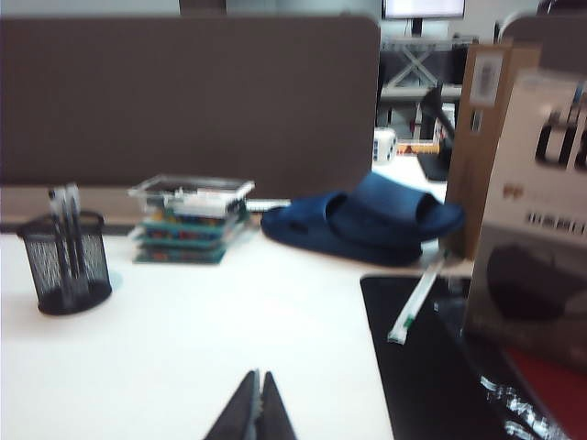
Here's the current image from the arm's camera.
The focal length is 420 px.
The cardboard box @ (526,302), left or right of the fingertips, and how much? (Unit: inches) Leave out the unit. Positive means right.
8.7
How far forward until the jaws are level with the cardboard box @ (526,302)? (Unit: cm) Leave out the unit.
24.2
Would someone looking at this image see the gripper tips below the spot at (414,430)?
no
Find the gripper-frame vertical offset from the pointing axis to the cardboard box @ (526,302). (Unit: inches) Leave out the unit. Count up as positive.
-7.8
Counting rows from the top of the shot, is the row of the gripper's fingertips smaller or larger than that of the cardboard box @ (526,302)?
larger
